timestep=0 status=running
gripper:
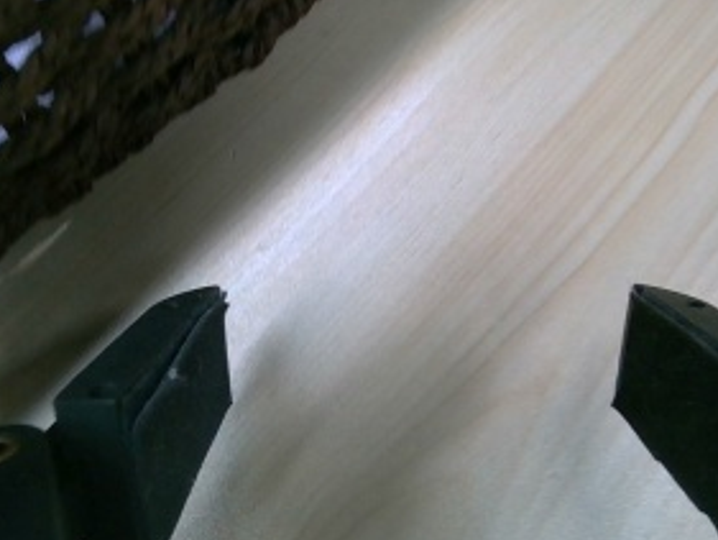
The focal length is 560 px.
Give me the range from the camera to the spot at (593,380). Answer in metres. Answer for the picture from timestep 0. I'd say 0.130 metres.
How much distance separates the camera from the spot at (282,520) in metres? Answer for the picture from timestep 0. Roughly 0.121 metres from the viewpoint.
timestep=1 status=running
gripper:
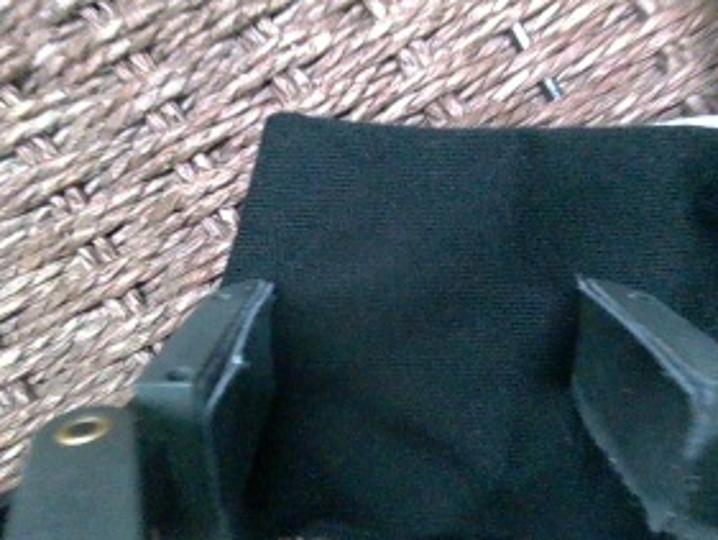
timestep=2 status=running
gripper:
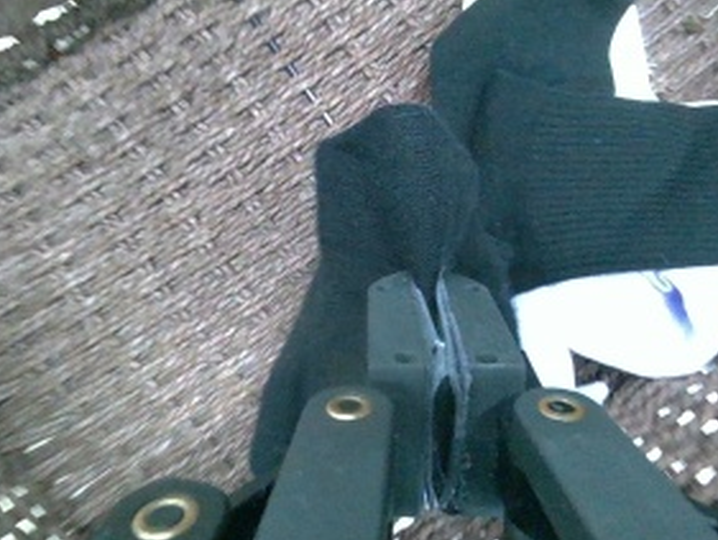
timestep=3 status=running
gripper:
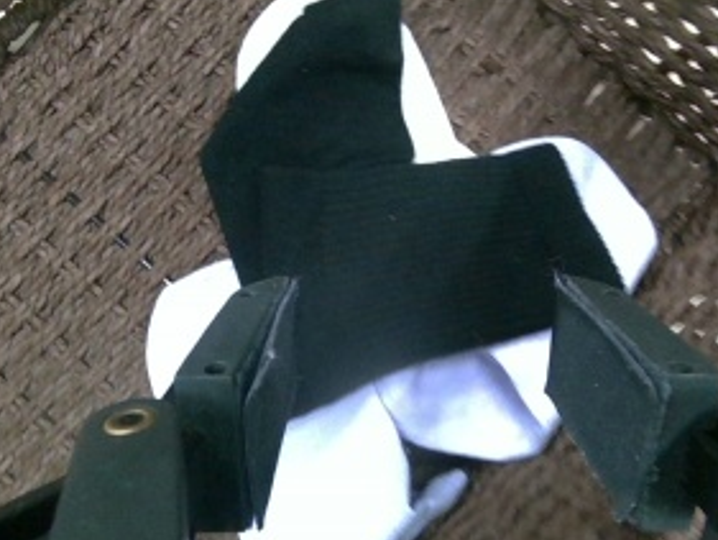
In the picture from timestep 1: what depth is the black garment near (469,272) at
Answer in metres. Maybe 0.095 metres.
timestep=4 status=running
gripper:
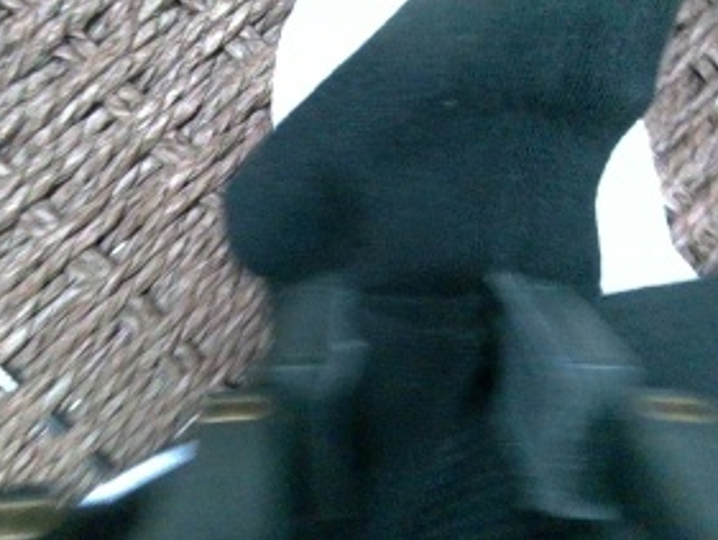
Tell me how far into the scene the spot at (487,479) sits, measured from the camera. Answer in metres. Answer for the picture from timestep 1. The depth is 0.094 metres.
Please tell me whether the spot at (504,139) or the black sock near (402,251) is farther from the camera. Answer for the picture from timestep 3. The spot at (504,139) is further away.
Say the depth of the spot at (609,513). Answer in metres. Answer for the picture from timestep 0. Approximately 0.124 metres.
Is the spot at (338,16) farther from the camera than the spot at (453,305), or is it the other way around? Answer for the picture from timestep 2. The spot at (338,16), it's more distant.
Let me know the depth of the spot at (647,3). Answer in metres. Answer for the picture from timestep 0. About 0.151 metres from the camera.
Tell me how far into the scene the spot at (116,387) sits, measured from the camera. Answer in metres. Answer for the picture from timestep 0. It's roughly 0.067 metres from the lens.
